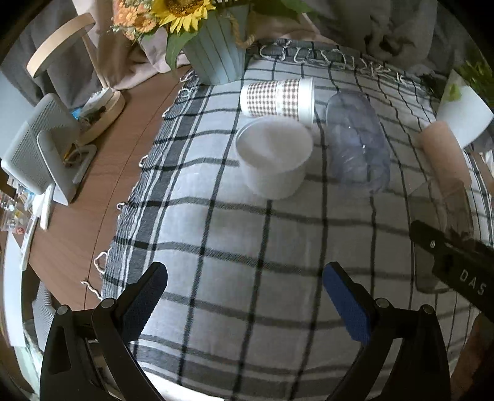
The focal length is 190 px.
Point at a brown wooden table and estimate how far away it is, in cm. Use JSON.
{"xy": [93, 197], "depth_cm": 24.7}
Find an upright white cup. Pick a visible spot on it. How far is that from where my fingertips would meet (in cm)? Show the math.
Where the fingertips would meet: at (243, 259), depth: about 13.1 cm
Upright white cup: at (275, 157), depth: about 15.7 cm
Forward = object depth - fingertip depth = 15.7 - 13.1 = 2.6 cm
Right of the fingertips: about 2.7 cm
Down from the fingertips: about -7.9 cm
Total distance = sqrt(forward^2 + right^2 + down^2) = sqrt(2.6^2 + 2.7^2 + (-7.9)^2) = 8.7 cm
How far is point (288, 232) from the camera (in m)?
0.18
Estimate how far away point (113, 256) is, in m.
0.20
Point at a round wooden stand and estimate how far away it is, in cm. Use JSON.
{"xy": [109, 118], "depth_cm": 31.2}
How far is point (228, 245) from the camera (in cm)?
18.4
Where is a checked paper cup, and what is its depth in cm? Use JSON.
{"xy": [278, 97], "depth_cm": 19.5}
